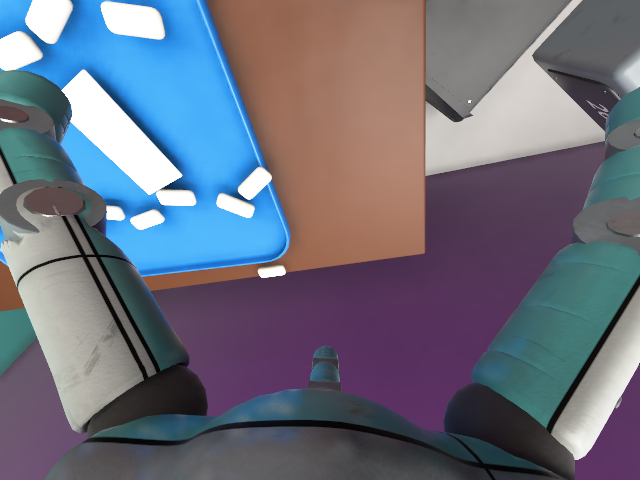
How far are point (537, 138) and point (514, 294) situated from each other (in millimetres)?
753

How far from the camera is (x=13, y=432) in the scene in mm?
713

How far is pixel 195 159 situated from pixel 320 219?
0.659 feet

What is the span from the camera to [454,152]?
1.077 m

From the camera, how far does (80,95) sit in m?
0.295

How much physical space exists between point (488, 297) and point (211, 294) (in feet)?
2.821

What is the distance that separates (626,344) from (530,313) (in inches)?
0.50

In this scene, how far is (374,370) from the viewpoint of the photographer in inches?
23.45

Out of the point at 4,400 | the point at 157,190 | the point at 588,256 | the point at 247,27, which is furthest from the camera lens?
the point at 4,400

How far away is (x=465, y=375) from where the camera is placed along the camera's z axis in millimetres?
543

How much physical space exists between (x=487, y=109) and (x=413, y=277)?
72.0 cm

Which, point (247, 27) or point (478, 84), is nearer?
point (247, 27)

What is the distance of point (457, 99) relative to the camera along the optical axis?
0.727m

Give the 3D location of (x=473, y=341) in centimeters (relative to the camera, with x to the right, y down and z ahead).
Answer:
(34.8, 23.0, 58.8)

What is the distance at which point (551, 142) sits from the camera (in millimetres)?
1029

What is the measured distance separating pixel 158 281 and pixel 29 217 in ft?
1.927

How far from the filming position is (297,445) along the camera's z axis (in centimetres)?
2.4

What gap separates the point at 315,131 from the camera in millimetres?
333

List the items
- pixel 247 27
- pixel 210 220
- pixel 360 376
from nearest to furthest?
pixel 247 27 < pixel 210 220 < pixel 360 376

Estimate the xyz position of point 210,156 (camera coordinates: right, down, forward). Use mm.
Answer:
(-150, -114, 355)

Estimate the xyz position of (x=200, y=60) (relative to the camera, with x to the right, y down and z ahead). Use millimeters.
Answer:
(-130, -196, 283)

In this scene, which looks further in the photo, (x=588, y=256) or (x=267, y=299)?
(x=267, y=299)

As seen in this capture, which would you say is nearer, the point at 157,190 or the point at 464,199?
the point at 157,190
